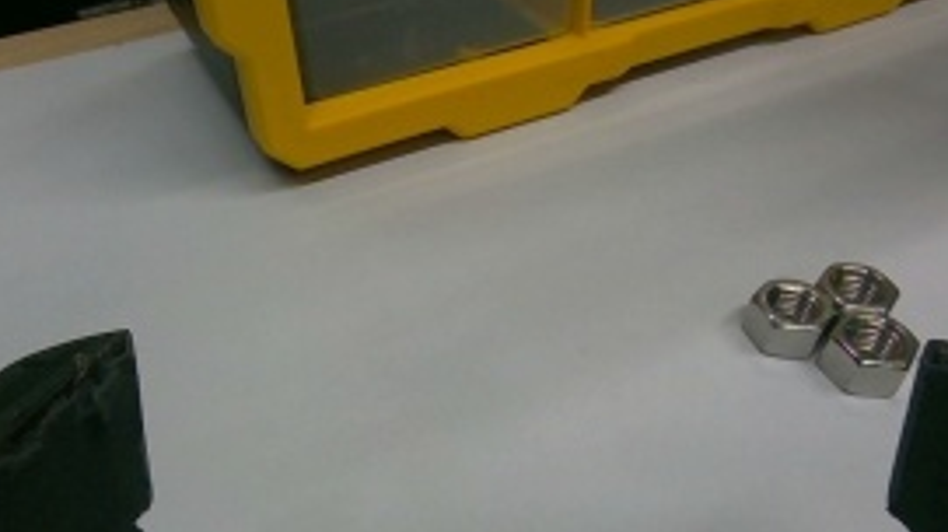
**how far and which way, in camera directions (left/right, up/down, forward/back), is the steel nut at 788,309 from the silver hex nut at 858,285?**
left by 0.02 meters / down by 0.01 meters / forward by 0.00 meters

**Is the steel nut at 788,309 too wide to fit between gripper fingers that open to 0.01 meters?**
yep

